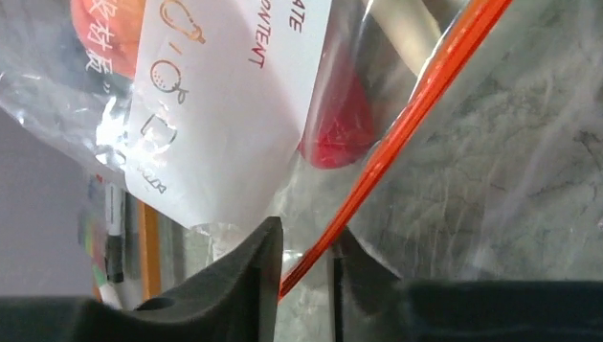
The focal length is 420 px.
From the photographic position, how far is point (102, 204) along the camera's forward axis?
0.34m

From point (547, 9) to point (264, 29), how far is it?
7.1 cm

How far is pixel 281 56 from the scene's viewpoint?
0.11 metres

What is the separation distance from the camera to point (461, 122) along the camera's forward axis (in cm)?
11.9

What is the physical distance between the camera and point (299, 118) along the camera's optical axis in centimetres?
12.0

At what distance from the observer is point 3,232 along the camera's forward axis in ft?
1.38

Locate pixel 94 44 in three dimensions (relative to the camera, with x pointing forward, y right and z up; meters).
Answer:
(0.129, -0.063, 0.038)

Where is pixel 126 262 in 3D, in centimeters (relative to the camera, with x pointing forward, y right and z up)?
(34.8, -14.4, -7.6)

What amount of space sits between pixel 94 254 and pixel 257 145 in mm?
308

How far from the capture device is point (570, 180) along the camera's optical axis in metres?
0.10

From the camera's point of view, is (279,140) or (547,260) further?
(279,140)

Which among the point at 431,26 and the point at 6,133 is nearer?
the point at 431,26

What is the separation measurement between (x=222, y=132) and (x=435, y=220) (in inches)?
2.76

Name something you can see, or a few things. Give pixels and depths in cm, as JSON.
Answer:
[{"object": "unheld bag", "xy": [223, 94], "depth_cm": 11.7}, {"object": "zip strip", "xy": [439, 84], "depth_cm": 9.7}]

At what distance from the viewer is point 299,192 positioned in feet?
0.60

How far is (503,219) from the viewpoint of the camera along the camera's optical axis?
110mm

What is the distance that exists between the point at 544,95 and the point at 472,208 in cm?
3.6

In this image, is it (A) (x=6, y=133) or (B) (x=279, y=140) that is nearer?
(B) (x=279, y=140)
